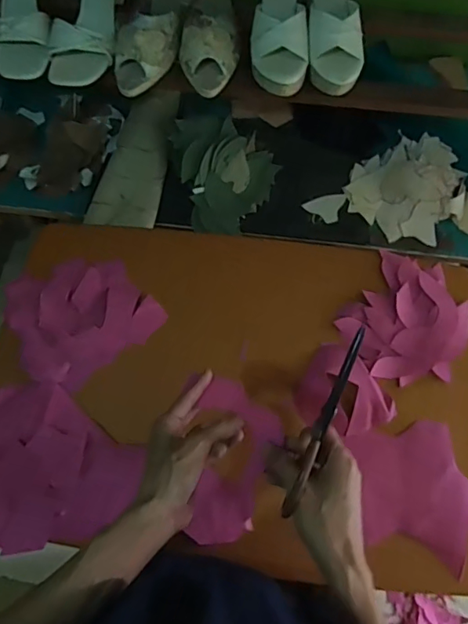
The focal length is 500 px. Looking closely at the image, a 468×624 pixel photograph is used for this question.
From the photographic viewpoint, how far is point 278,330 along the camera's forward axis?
77.2cm

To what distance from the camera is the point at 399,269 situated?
2.569 ft

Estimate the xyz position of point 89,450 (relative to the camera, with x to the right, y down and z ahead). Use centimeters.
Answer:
(-19.7, 18.5, 70.5)

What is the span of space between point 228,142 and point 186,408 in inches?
20.82

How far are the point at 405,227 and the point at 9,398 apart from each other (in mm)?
718

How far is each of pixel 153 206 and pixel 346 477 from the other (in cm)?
60.0

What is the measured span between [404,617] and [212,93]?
1277 millimetres

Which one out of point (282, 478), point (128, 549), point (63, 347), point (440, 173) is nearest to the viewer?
point (128, 549)

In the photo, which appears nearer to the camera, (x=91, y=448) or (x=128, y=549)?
(x=128, y=549)

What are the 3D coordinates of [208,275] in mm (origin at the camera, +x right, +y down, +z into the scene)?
(-41, -60, 794)

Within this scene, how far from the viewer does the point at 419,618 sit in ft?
4.185

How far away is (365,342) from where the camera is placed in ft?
2.484

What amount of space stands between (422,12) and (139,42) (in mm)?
494

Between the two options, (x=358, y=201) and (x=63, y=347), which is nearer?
(x=63, y=347)

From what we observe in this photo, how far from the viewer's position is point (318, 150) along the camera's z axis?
942 mm

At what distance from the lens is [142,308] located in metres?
0.776

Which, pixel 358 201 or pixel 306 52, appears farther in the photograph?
pixel 358 201

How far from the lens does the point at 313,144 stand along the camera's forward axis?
3.093 feet

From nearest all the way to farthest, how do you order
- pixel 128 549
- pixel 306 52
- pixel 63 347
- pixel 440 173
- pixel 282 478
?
pixel 128 549 < pixel 282 478 < pixel 306 52 < pixel 63 347 < pixel 440 173

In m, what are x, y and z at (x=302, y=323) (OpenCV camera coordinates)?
(0.105, 0.015, 0.774)

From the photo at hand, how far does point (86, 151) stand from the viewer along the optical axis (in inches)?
36.15

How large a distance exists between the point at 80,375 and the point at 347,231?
52.3 centimetres

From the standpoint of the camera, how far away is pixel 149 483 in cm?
49.2
